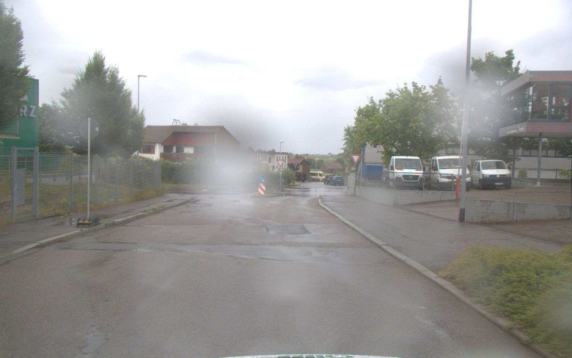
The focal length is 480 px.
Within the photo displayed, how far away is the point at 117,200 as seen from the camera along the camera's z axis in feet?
74.7

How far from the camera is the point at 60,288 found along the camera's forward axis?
21.8 ft

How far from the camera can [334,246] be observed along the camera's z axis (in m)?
11.0

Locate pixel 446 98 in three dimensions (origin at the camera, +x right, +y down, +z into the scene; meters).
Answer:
(12.26, -5.88, 37.99)

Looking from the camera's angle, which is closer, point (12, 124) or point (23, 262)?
point (23, 262)

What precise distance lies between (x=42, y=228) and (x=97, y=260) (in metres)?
5.59

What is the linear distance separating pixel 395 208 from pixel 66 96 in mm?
18515

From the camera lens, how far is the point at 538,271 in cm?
561

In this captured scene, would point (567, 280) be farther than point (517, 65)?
No

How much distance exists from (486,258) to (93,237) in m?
9.58

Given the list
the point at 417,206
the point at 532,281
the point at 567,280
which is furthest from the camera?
the point at 417,206

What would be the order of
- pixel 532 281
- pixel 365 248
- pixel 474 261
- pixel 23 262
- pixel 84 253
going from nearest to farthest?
pixel 532 281, pixel 474 261, pixel 23 262, pixel 84 253, pixel 365 248

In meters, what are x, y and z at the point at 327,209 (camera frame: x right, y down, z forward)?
(1.76, 1.53, 23.06)

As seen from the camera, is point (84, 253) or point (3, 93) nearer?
point (84, 253)

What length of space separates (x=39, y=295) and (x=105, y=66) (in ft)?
78.7

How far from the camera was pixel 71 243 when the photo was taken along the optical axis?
37.0 feet

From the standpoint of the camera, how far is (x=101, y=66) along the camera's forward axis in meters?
27.4

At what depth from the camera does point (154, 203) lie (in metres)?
24.7

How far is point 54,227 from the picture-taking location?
13361mm

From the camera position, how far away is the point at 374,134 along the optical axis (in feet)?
125

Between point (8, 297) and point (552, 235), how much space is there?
36.7 feet

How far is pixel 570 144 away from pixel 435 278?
41686 mm

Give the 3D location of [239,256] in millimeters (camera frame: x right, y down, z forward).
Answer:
(-1007, 1514, 9570)
